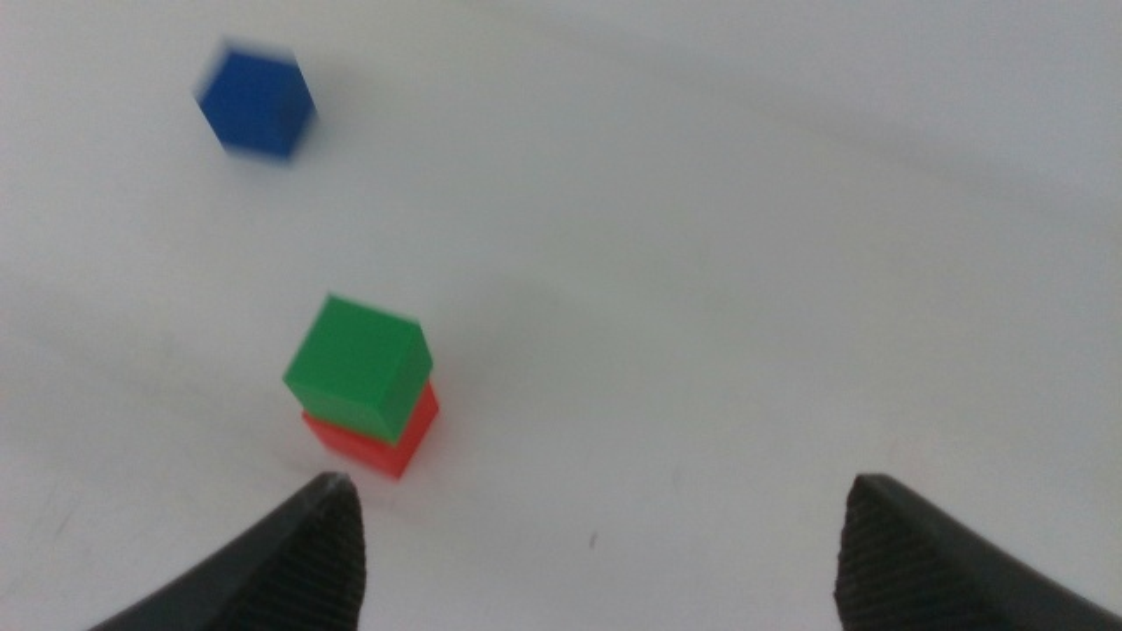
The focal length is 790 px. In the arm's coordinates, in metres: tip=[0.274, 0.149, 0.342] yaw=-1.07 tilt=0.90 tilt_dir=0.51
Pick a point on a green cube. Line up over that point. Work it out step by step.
Green cube: at (356, 375)
Spot straight below the gripper: below the image
Gap right in the image: about -0.108 m
Gap up in the image: about 0.138 m
Image right, in the arm's axes = (cos(yaw), sin(yaw)) = (cos(-1.07), sin(-1.07)) = (0.480, -0.877)
Image up, in the arm's axes = (-sin(yaw), cos(yaw)) = (0.877, 0.480)
Move = gap right * image right + gap up * image up = -0.108 * (0.480, -0.877) + 0.138 * (0.877, 0.480) = (0.069, 0.161) m
New position = tip + move = (0.274, 0.149) + (0.069, 0.161) = (0.343, 0.310) m
Distance to move = sqrt(0.069^2 + 0.161^2) = 0.175 m
Lined up before moving (within 0.02 m)? 0.175 >= 0.02, so no
